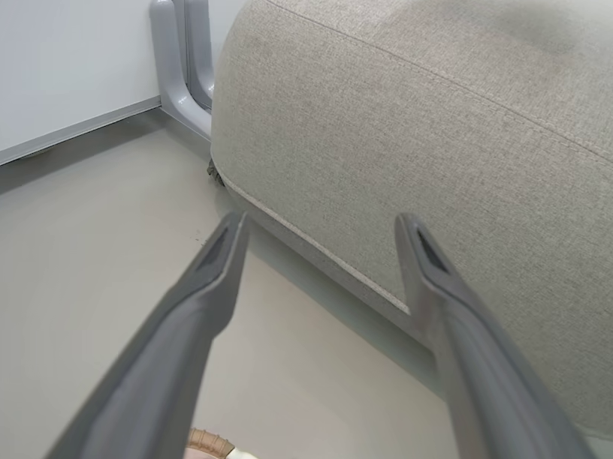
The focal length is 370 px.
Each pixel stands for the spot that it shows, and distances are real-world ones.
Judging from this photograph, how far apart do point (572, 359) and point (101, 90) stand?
0.650 meters

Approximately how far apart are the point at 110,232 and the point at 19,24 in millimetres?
273

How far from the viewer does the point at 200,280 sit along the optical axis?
81 mm

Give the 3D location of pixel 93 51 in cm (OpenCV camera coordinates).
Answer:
(-29.4, -24.7, 48.9)

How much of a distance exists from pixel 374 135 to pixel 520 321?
194mm

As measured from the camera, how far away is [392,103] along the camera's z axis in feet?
0.938

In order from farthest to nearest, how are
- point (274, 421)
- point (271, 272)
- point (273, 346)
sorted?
1. point (271, 272)
2. point (273, 346)
3. point (274, 421)

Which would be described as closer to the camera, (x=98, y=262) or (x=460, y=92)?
(x=460, y=92)

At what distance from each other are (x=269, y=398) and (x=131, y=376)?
0.383 meters

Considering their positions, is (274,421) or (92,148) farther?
(92,148)

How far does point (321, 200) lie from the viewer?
0.366m

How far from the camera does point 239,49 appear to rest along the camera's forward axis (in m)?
0.356

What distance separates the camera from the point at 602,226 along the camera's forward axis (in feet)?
0.787

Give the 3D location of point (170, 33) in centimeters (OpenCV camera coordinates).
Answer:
(-21.0, -30.5, 54.8)

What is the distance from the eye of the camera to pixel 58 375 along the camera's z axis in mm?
388

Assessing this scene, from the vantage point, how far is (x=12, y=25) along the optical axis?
398 millimetres

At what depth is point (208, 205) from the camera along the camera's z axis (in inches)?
22.83

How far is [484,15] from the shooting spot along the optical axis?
0.307 meters

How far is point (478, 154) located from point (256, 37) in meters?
0.230

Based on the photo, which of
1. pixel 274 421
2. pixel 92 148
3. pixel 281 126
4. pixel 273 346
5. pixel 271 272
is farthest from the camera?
pixel 92 148

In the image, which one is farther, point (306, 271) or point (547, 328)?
point (306, 271)

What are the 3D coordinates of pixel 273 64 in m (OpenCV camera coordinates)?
(-0.029, -0.154, 0.331)

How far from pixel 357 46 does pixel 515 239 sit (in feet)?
0.649
